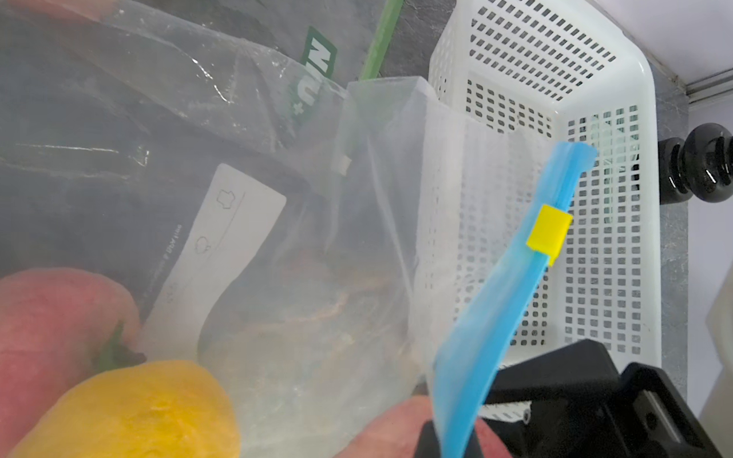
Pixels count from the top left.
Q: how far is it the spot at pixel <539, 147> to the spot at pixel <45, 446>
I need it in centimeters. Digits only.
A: 43.1
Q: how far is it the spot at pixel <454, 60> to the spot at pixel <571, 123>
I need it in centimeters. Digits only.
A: 25.1
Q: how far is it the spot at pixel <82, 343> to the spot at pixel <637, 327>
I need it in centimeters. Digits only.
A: 42.3
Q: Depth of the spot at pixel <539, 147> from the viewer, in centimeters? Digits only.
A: 41.3
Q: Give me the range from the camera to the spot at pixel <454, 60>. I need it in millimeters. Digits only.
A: 261
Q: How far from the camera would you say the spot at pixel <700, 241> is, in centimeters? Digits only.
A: 55.8
